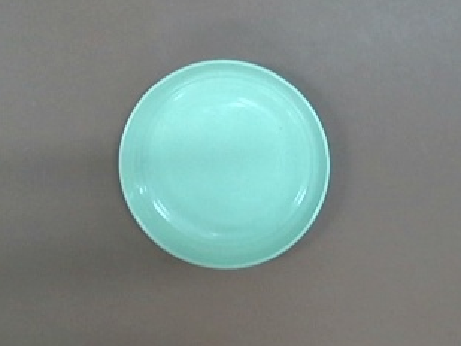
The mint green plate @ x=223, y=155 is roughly 19.7 cm across.
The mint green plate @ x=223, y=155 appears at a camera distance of 56.3 cm.
